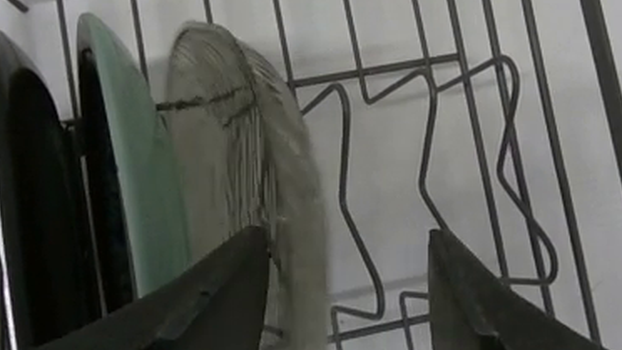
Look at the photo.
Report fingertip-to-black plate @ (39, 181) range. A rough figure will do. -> 8cm
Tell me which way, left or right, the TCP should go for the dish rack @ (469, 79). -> right
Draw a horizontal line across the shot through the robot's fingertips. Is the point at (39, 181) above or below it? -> above
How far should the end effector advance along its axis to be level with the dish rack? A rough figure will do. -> 15cm
